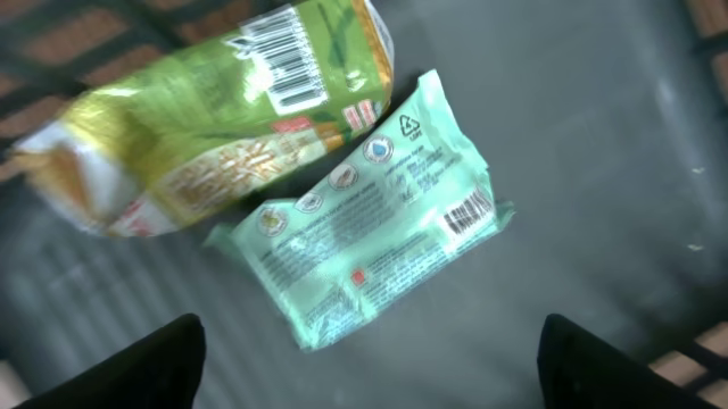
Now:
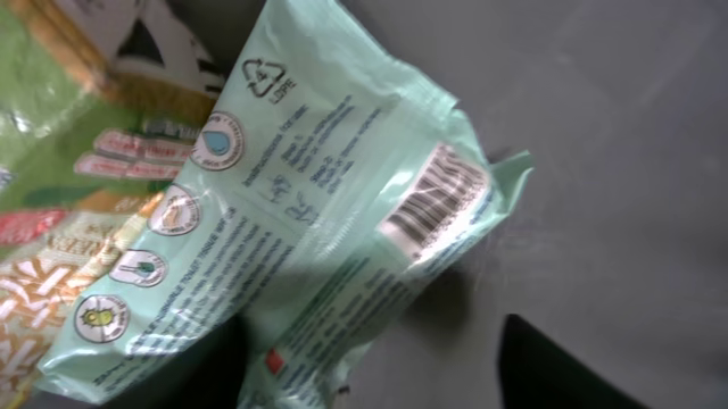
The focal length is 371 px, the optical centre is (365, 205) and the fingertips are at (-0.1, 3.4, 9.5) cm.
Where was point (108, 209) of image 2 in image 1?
[320, 132]
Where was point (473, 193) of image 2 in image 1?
[487, 215]
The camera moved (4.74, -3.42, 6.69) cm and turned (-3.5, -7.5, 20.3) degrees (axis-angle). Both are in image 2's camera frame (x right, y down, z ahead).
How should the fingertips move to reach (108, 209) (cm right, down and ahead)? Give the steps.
In image 1: (320, 132)
Lens distortion: small
Without the rotation = (320, 132) rotated by (3.5, 7.5, -20.3) degrees = (341, 121)
Shift in x = 341 - 108 = 233 px
Pixels from centre = 341 - 365 = -24 px
Depth = (focal length * move right - pixels from centre * move ahead) / shift = (371 * 4.74 - (-24) * 6.69) / 233 = (1758.54 - (-160.56)) / 233 = 1919.1 / 233 = 8.2 cm
Right of the camera = (x - centre x) * depth / focal length = (108 - 365) * 8.2 / 371 = -5.7 cm
Down from the camera = (y - centre y) * depth / focal length = (209 - 205) * 8.2 / 371 = 0.1 cm
Offset = (right, down, depth) - fingertips = (-5.7, 0.1, 8.2) - (-0.1, 3.4, 9.5) = (-5.6, -3.3, -1.3) cm
Between the fingers? no
